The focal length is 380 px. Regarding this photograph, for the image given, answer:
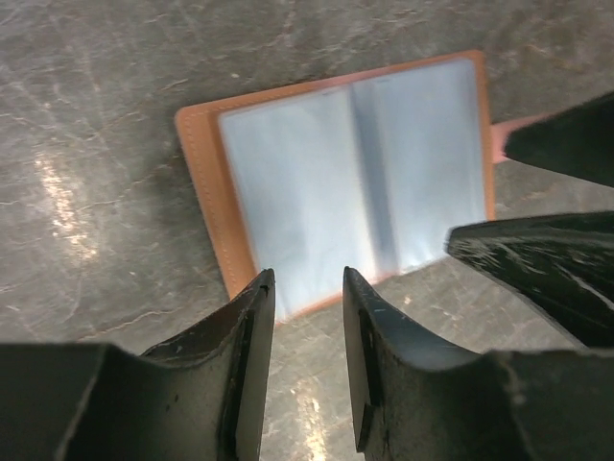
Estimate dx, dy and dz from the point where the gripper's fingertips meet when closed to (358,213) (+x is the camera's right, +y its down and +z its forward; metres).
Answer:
(0.025, -0.029, 0.039)

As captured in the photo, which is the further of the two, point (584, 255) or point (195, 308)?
point (195, 308)

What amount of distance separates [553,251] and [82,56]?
0.174m

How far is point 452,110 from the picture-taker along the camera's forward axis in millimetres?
199

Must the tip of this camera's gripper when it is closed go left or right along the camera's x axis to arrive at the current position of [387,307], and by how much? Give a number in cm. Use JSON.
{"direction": "right", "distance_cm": 2.3}

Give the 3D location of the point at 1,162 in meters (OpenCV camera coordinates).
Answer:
(-0.110, -0.024, 0.131)

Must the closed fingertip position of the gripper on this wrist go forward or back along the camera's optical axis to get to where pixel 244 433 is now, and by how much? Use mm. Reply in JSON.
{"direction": "back", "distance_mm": 67}

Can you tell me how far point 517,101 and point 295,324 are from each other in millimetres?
179

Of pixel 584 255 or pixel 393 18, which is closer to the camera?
pixel 584 255

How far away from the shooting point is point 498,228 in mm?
133

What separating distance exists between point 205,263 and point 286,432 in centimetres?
10.8

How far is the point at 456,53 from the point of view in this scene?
19.3 cm

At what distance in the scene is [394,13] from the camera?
0.575 feet

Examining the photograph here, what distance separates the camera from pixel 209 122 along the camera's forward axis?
154 millimetres

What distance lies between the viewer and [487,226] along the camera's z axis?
137 mm

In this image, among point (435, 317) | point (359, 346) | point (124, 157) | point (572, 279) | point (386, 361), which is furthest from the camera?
point (435, 317)

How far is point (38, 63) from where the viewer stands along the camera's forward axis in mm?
129

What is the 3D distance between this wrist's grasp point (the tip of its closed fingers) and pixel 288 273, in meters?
0.031

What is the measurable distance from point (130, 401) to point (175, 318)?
0.136 m

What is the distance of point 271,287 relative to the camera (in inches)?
5.21

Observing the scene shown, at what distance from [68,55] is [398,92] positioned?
5.49 inches

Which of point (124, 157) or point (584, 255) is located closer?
point (584, 255)

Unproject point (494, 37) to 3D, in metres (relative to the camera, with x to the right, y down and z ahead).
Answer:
(0.098, -0.104, 0.200)

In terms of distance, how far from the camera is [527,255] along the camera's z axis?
12.6 cm

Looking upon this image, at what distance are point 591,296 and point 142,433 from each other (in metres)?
0.136

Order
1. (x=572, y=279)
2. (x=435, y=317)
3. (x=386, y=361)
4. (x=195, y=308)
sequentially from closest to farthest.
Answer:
(x=386, y=361)
(x=572, y=279)
(x=195, y=308)
(x=435, y=317)

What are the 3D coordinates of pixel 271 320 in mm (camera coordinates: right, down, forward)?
(-15, 31, 131)
